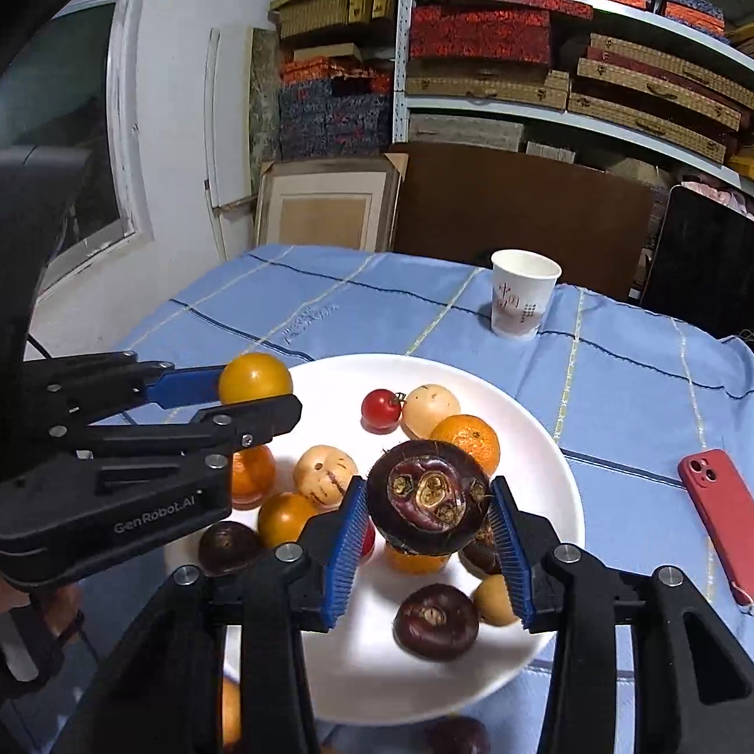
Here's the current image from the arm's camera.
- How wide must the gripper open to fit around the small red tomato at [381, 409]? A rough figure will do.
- 3 centimeters
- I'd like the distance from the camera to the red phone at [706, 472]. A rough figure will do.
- 24 centimeters
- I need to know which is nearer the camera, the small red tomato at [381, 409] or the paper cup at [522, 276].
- the small red tomato
